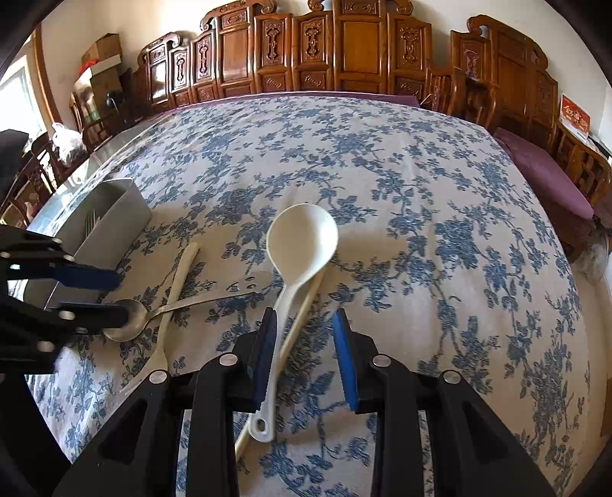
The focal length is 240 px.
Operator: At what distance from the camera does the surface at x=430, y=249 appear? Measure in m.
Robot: Estimated at 0.187 m.
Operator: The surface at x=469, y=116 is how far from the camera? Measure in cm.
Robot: It's 55.1 cm away.
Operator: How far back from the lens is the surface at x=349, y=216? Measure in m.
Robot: Its depth is about 0.218 m.
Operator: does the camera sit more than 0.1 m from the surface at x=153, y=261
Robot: yes
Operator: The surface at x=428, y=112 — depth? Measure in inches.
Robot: That's 17.1 in.
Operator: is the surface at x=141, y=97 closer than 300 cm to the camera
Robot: yes
